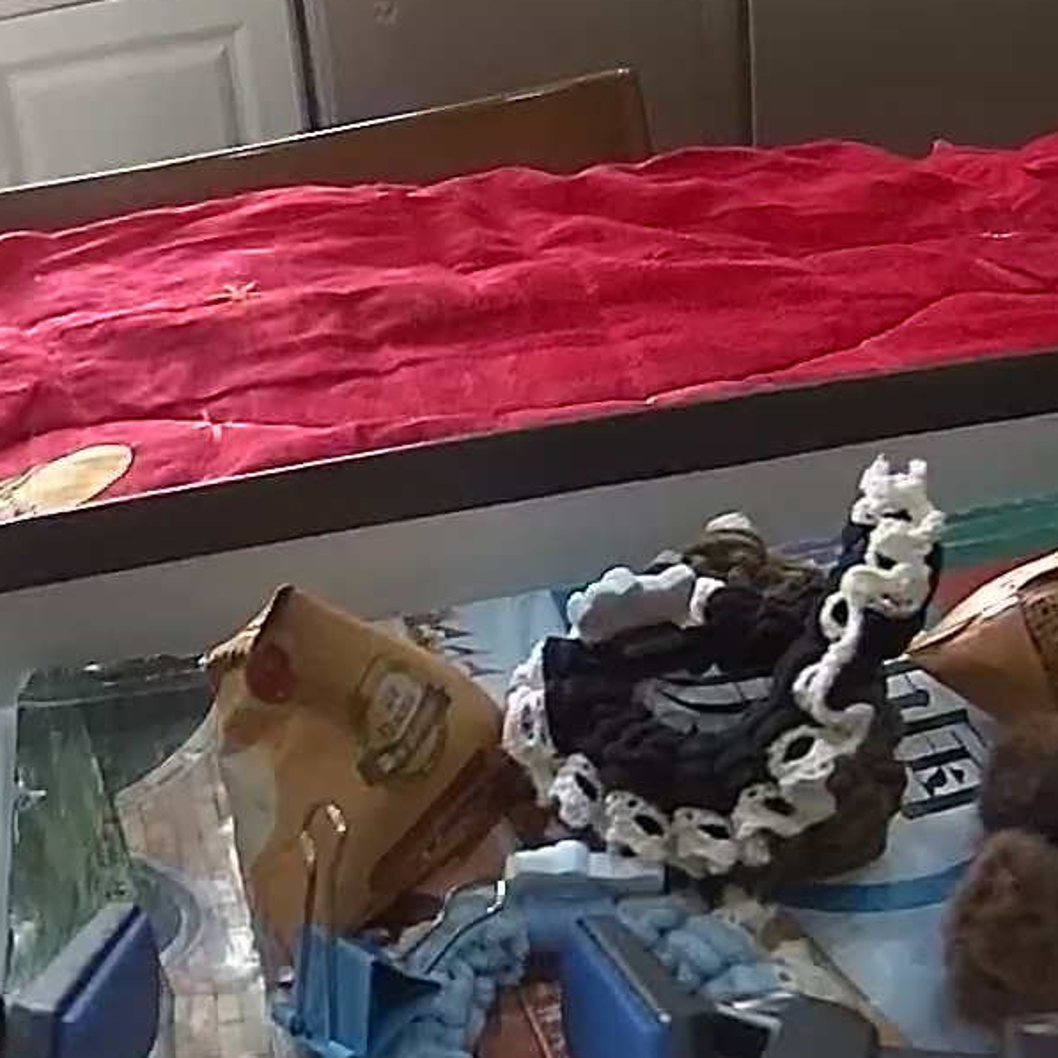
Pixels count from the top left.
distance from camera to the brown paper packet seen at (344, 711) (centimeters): 18
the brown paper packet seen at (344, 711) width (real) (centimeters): 4
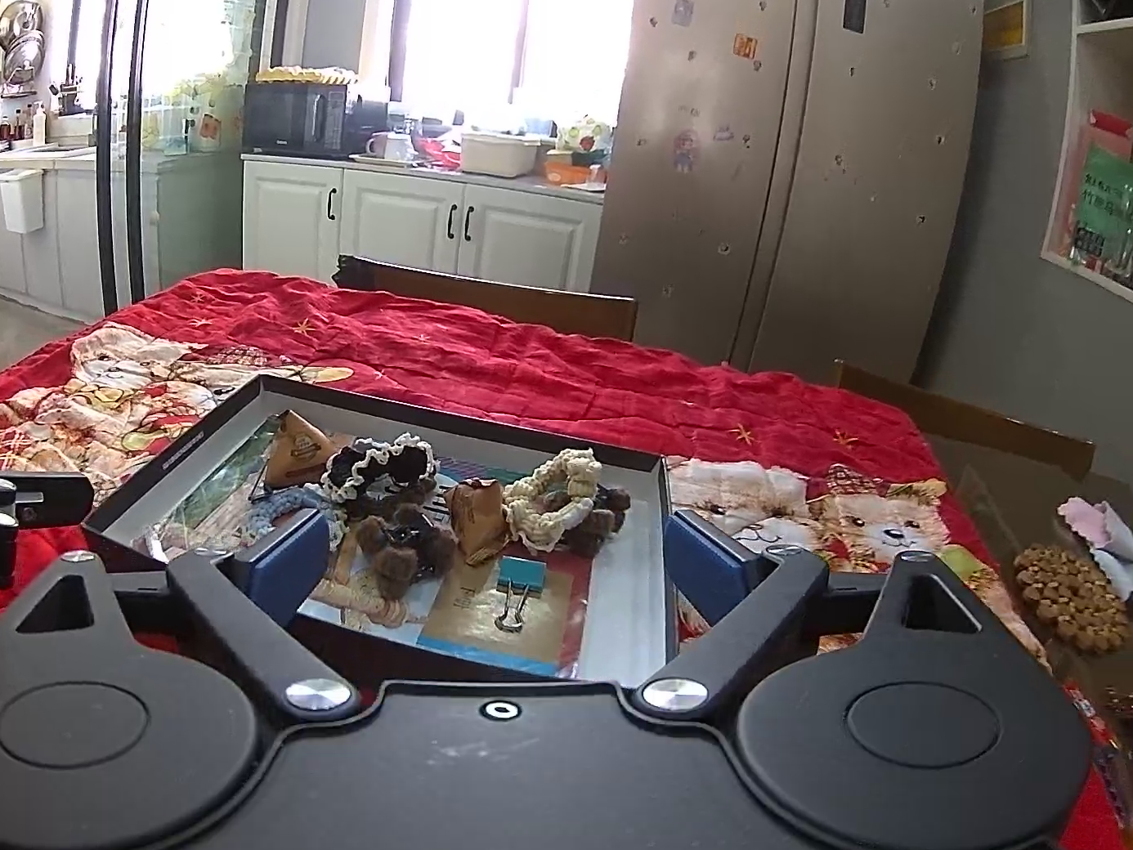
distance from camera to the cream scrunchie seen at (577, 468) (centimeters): 37
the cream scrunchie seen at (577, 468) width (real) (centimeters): 6
